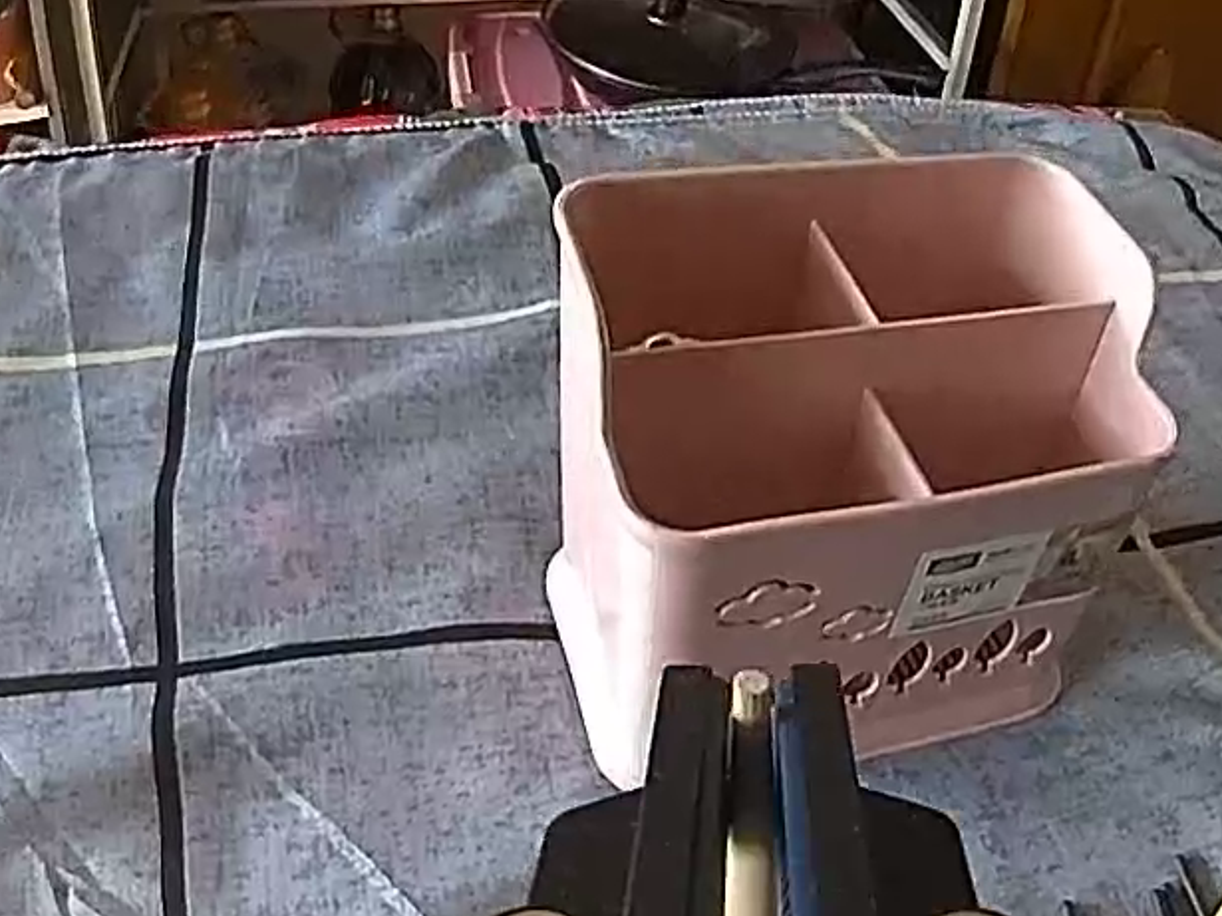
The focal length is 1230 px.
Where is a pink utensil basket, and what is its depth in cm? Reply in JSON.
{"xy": [867, 424], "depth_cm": 31.1}
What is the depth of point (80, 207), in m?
0.490
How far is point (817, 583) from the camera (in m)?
0.289
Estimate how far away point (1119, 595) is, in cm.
40.7
